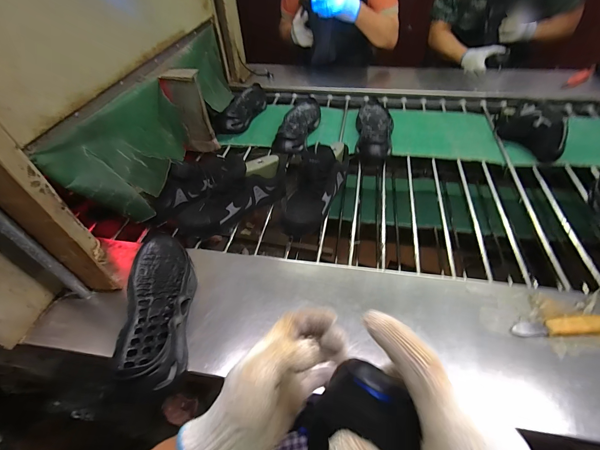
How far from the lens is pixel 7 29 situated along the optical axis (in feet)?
1.478

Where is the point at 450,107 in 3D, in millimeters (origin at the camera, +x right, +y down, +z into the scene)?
(551, -427, 1085)

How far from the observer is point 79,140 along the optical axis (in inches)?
23.37

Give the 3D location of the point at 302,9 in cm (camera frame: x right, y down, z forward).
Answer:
(0.9, -81.7, 115.4)

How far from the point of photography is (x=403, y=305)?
51.3cm

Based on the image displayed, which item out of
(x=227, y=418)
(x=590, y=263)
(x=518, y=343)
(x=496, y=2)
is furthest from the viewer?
(x=496, y=2)

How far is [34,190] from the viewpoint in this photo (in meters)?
0.466

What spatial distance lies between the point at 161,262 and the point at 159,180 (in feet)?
0.618

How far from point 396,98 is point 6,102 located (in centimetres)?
109.3

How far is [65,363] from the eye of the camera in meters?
0.620

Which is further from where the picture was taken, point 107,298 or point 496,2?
point 496,2

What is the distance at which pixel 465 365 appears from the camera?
0.446 m

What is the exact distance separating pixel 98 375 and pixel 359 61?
1410 millimetres

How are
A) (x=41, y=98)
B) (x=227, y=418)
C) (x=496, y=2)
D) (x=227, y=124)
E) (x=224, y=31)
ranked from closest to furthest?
(x=227, y=418), (x=41, y=98), (x=227, y=124), (x=224, y=31), (x=496, y=2)

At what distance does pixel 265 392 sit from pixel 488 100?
1240 millimetres

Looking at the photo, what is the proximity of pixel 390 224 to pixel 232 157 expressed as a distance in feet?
2.314

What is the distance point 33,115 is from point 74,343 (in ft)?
1.264

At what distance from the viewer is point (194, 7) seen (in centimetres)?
92.1

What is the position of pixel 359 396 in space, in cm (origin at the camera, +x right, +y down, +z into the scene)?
(4.4, 12.6, 21.0)

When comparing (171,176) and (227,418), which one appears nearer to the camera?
(227,418)

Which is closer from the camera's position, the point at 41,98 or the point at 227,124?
the point at 41,98

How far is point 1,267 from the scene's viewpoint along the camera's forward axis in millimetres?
461

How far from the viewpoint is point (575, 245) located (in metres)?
0.643
